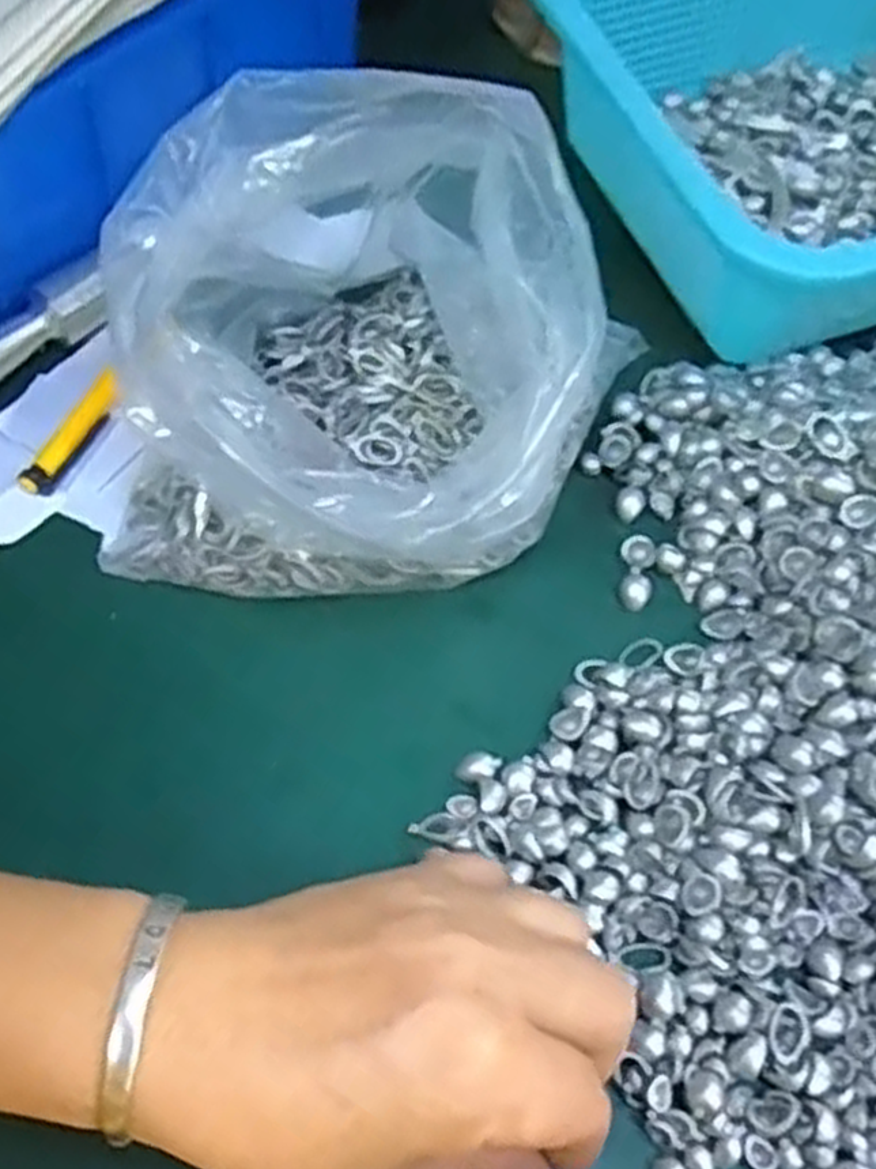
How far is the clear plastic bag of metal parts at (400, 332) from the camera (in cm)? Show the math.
Endpoints: (110, 332), (635, 332)
Real size ≈ 16.2 cm
Size in the image = 635 - 110 = 525 px
Focal length ≈ 1060 px
Distance = focal length · real size / size in the image = 1060 · 16.2 / 525 = 32.7 cm
